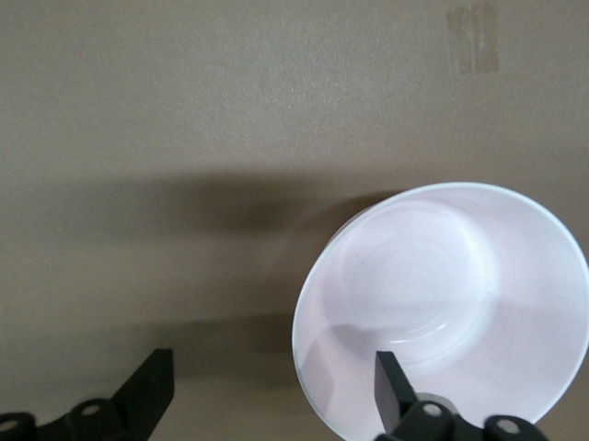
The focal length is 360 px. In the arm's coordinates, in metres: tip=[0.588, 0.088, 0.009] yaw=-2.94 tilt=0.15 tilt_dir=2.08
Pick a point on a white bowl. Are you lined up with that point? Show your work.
White bowl: pixel (461, 277)
Where the gripper would land: (275, 338)
Offset right in the image ≈ 0.095 m
Offset up in the image ≈ 0.029 m
Image right, in the arm's axes = (cos(yaw), sin(yaw)) = (cos(-2.94), sin(-2.94)) = (-0.980, -0.200)
Image up, in the arm's axes = (-sin(yaw), cos(yaw)) = (0.200, -0.980)
Move = offset right * image right + offset up * image up = 0.095 * (-0.980, -0.200) + 0.029 * (0.200, -0.980) = (-0.087, -0.047) m
Target = tip + move = (0.588, 0.088) + (-0.087, -0.047) = (0.501, 0.041) m
Length of the move = sqrt((-0.087)^2 + (-0.047)^2) = 0.099 m
Lined up (within 0.02 m)? 0.099 >= 0.02, so no
